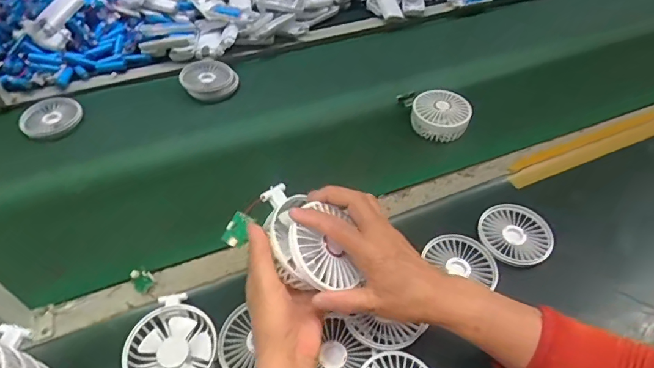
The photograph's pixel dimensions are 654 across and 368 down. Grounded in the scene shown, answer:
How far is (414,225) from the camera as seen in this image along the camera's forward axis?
58.0cm

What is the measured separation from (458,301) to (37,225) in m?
0.54

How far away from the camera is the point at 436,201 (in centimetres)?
59.9

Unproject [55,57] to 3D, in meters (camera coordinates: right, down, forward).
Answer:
(-0.441, -0.205, 0.725)

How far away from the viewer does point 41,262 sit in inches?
23.59

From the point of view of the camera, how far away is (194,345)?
0.45m

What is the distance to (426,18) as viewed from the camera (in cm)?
94.1

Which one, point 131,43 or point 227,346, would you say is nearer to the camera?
point 227,346

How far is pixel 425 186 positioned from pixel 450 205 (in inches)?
1.96

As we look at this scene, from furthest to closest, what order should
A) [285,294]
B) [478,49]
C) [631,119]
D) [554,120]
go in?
[478,49]
[554,120]
[631,119]
[285,294]

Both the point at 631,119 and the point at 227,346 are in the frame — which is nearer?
the point at 227,346

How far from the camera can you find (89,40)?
2.518ft

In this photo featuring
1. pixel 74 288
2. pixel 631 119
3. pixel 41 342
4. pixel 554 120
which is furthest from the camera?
pixel 554 120

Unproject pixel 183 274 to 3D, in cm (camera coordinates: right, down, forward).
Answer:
(-16.7, 10.5, 52.0)

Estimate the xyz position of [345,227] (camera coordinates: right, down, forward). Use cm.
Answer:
(1.6, 3.8, 39.4)

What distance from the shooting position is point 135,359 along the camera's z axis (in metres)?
0.45

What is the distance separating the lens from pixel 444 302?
395 millimetres

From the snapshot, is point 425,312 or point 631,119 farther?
point 631,119

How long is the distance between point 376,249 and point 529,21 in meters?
0.97

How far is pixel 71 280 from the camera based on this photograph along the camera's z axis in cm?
62.1

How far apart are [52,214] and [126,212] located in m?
0.09

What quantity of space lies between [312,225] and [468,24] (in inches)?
32.61

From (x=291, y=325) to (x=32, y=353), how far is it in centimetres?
28.6
